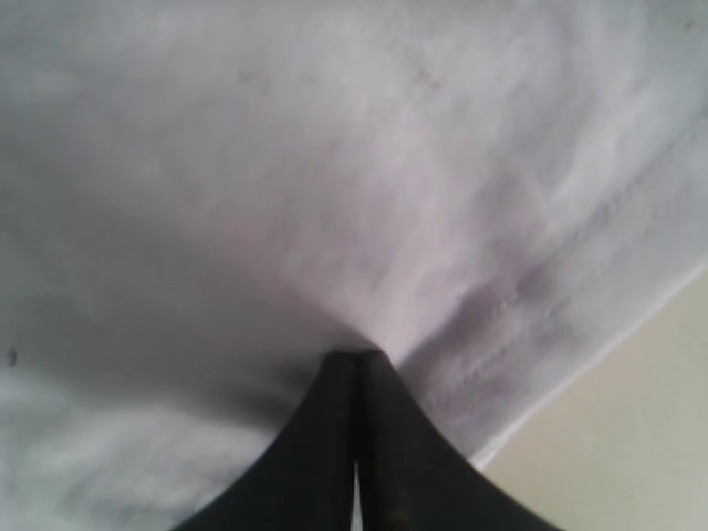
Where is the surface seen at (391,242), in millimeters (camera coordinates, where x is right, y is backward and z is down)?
(8, -106, 0)

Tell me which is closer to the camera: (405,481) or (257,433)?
(405,481)

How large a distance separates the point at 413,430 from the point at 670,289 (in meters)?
0.063

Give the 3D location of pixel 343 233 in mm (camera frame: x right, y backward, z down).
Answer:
(-2, -102, -2)

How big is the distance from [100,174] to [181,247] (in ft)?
0.057

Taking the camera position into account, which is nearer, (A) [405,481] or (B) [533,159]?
(A) [405,481]

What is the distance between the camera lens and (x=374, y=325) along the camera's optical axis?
111 mm

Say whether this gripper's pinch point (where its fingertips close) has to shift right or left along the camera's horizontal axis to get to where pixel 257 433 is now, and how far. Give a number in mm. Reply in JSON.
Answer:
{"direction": "left", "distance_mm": 21}

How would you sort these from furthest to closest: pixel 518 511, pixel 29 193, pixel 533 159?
pixel 533 159, pixel 29 193, pixel 518 511

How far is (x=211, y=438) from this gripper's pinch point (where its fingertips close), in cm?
3.2

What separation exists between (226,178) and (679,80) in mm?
88

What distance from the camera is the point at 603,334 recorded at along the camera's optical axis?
0.113 m

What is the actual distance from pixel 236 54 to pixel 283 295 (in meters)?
0.043

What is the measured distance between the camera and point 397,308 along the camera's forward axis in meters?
0.112

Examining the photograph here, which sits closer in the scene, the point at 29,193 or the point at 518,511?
the point at 518,511

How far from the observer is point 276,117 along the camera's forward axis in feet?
0.300

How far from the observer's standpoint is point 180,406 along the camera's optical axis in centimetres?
11.0

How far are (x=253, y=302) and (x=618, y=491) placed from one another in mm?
87

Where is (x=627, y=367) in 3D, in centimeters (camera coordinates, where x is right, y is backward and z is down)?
(5.8, -11.5, 2.6)

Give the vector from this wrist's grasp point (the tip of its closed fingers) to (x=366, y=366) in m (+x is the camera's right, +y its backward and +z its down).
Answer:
(0.001, 0.012, -0.009)

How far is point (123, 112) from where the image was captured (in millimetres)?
85

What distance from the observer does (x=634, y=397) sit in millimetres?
116

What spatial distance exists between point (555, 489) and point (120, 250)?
101 millimetres

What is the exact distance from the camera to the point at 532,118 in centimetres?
10.4

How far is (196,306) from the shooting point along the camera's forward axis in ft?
0.329

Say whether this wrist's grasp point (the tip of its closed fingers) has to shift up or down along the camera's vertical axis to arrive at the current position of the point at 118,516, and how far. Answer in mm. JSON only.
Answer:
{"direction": "down", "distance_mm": 24}

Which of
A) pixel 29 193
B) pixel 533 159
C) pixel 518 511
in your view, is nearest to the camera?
pixel 518 511
